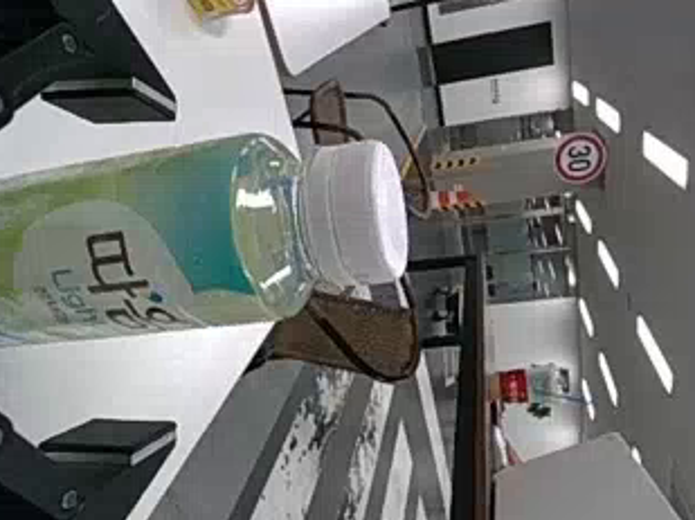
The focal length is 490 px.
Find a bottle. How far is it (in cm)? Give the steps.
Pixel: (174, 239)
Edge pixels: (185, 146), (203, 325)
Size in the image = √((203 - 185)² + (325 - 146)²) = 180 px
True size ≈ 5.0 cm
Depth = focal length × true size / size in the image = 490 × 5.0 / 180 = 13.6 cm
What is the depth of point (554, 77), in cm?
815.3
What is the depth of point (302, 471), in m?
2.306
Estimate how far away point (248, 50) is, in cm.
45.8
